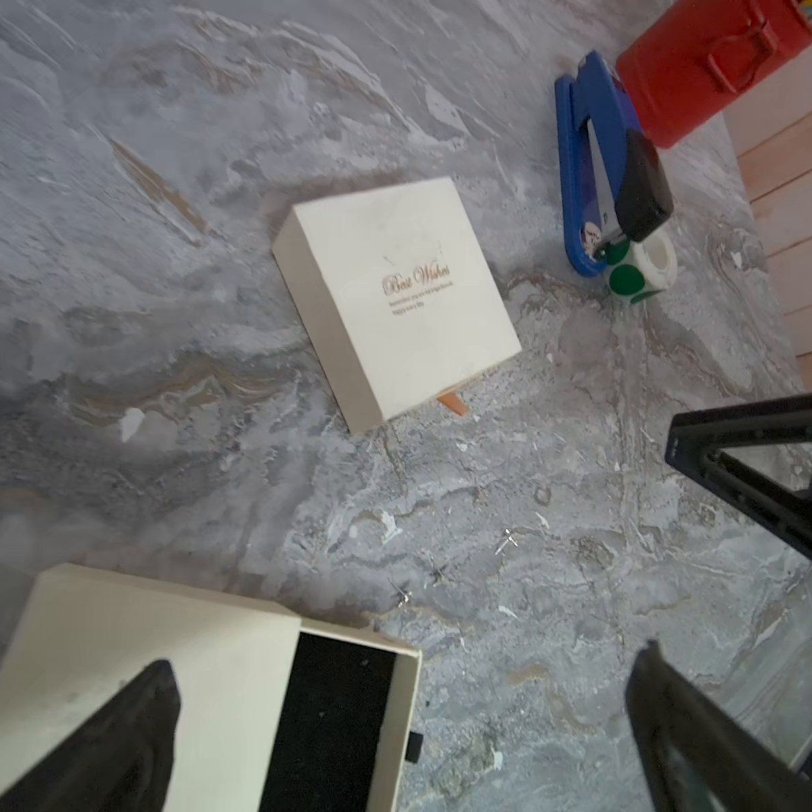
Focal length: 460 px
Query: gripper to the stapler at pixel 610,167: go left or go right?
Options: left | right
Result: right
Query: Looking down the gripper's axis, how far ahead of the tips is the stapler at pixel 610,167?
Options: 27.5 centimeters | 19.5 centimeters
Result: 27.5 centimeters
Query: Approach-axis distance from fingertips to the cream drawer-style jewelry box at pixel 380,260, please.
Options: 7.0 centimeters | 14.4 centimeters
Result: 14.4 centimeters
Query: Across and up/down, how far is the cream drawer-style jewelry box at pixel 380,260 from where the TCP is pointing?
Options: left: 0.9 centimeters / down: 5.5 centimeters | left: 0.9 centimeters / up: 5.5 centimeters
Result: left: 0.9 centimeters / up: 5.5 centimeters
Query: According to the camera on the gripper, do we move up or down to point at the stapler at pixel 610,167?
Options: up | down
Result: up
